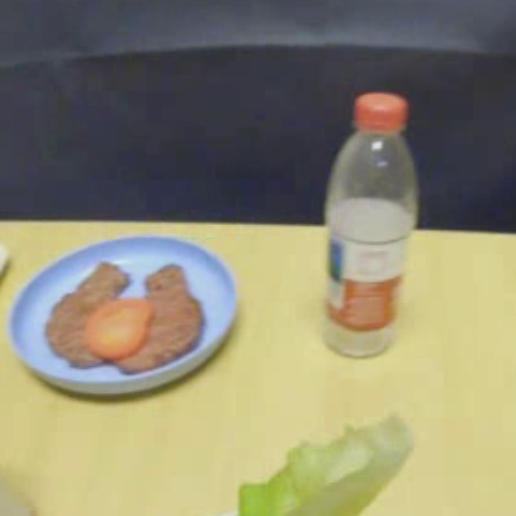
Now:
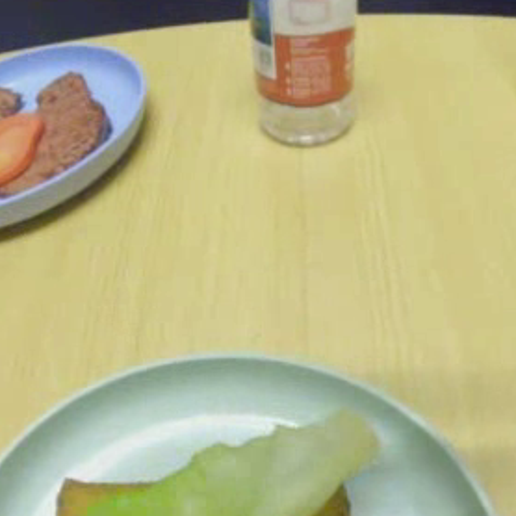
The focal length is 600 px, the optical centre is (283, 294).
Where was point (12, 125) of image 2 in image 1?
[125, 305]
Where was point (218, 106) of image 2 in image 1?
[291, 314]
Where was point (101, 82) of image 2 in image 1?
[198, 279]
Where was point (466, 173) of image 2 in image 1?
[476, 385]
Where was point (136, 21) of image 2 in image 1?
[227, 214]
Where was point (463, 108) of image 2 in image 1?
[482, 326]
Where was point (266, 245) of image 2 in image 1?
[321, 435]
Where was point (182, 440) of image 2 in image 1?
out of view
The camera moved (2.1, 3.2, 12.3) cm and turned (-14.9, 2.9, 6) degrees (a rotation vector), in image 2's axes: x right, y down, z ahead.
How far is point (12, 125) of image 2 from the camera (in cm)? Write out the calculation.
In image 1: (125, 305)
Lens distortion: too large to triangulate
Estimated depth ≈ 36.3 cm
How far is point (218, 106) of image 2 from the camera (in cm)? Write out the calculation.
In image 1: (291, 314)
Lens distortion: too large to triangulate
Estimated depth ≈ 41.1 cm
